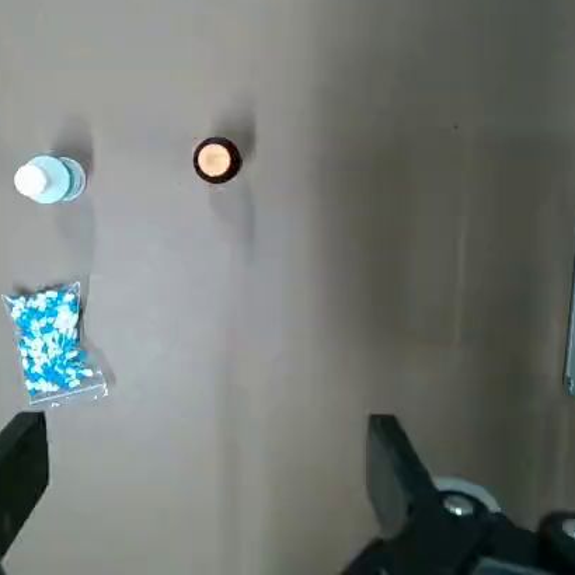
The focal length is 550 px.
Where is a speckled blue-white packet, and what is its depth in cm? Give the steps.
Pixel: (61, 370)
Edge pixels: (42, 291), (69, 397)
Size in the image = sqrt((69 - 42)**2 + (397 - 291)**2) = 109 px
Real size ~ 12.8 cm
Depth = focal length * real size / size in the image = 550 * 12.8 / 109 = 64.6 cm
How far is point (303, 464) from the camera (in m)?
0.633
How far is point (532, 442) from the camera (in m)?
0.620
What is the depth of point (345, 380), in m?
0.618
